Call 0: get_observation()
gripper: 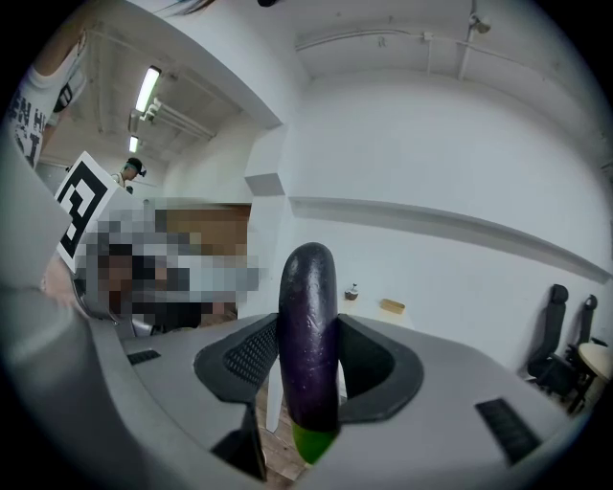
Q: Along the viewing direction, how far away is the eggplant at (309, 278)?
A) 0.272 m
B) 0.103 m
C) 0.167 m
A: B
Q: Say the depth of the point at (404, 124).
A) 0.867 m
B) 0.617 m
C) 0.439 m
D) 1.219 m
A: A
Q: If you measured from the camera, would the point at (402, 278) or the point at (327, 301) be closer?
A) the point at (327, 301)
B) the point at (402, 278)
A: A
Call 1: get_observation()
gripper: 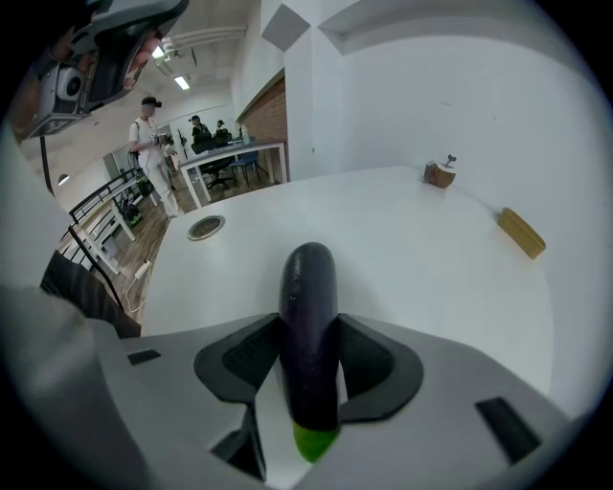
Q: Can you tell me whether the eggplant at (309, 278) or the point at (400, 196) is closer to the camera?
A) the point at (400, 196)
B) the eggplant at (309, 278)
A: B
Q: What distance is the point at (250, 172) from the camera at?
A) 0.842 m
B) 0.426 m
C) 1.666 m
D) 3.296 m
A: D
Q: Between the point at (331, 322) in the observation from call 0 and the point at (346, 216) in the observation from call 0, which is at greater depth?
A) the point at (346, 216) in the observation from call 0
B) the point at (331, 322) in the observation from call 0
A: A
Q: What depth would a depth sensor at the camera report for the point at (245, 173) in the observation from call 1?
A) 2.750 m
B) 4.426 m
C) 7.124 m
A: A
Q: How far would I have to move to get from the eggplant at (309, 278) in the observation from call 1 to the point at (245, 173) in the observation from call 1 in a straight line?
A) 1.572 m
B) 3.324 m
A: B
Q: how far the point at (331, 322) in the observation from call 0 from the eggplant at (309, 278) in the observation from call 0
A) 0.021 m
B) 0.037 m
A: B
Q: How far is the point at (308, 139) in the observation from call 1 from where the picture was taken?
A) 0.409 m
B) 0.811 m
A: B
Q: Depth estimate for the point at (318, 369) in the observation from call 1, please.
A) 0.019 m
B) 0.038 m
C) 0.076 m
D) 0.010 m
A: C
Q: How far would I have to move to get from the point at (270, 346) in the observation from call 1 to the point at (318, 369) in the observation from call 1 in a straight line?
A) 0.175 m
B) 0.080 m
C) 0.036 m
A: C
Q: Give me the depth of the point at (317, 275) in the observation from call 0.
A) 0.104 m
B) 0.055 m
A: A
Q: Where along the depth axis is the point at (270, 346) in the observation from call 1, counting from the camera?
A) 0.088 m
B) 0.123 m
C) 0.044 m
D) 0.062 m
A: A
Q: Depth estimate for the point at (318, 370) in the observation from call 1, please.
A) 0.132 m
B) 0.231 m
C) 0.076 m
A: C
